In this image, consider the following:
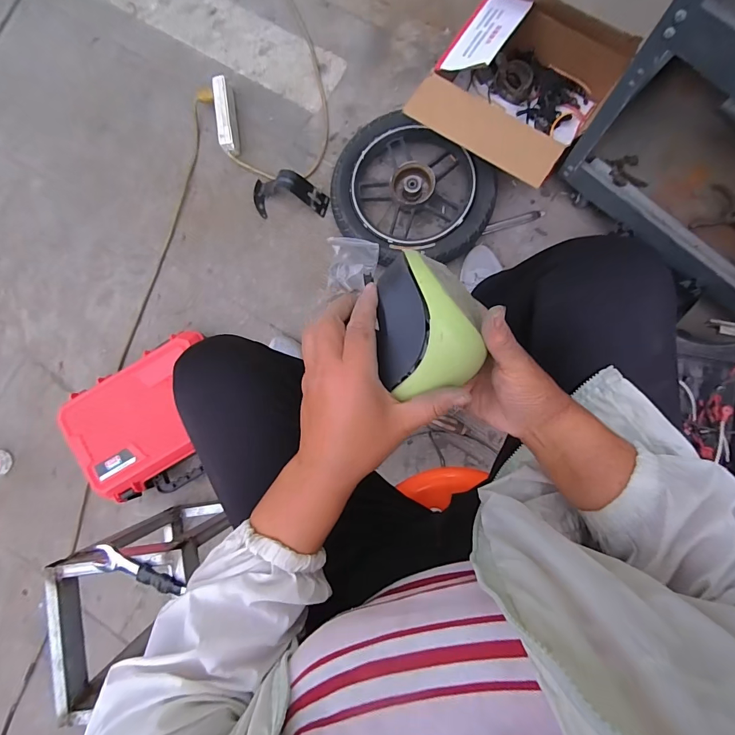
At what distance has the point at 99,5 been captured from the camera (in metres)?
1.019

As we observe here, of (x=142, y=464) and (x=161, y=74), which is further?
(x=161, y=74)

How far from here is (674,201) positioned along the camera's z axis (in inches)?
29.81

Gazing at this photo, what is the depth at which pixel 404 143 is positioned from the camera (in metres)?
0.861

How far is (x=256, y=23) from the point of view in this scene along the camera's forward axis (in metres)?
0.968

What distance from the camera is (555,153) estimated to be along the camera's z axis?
0.729 metres

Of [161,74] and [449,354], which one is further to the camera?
[161,74]

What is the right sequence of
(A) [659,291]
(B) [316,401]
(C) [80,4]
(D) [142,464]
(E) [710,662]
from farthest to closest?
(C) [80,4], (D) [142,464], (A) [659,291], (B) [316,401], (E) [710,662]

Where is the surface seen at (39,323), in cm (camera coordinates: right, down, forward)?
(-87.0, -11.6, 100.8)

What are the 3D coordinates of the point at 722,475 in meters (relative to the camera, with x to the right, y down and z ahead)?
(0.259, 0.079, 0.277)

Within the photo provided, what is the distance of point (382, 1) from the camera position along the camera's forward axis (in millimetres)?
943

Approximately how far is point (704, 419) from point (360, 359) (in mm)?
828

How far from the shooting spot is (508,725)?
179 mm

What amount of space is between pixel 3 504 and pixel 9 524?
0.193ft

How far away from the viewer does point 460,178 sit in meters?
0.871

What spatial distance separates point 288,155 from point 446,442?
0.779 metres

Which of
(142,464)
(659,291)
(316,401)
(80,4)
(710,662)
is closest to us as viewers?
(710,662)

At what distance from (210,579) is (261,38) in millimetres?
1211

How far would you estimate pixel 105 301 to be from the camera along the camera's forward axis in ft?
3.153

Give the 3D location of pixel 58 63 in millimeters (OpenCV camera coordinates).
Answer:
(-834, -819, 1026)

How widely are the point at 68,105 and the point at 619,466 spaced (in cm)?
143.8

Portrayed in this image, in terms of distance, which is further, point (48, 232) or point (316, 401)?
point (48, 232)

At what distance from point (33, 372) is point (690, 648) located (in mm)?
1296
